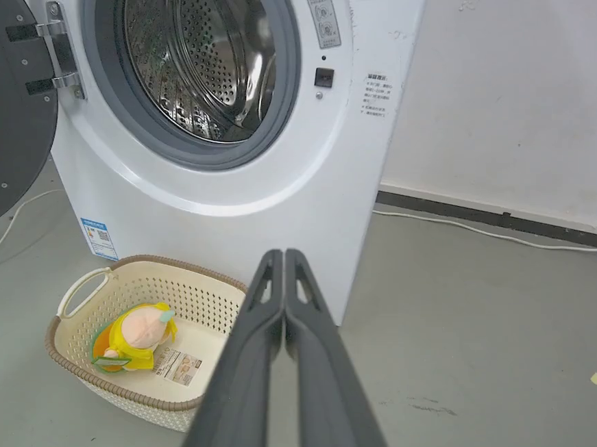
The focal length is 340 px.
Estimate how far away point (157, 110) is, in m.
0.606
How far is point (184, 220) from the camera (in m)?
0.628
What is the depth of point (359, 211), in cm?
49.5
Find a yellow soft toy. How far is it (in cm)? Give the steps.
Location: (142, 329)
Edge pixels: (132, 308), (136, 369)
Apparent size = √((136 - 132)² + (369 - 308)²) = 61 px
Actual size ≈ 9.9 cm
Depth = focal length · actual size / apparent size = 340 · 9.9 / 61 = 55.2 cm
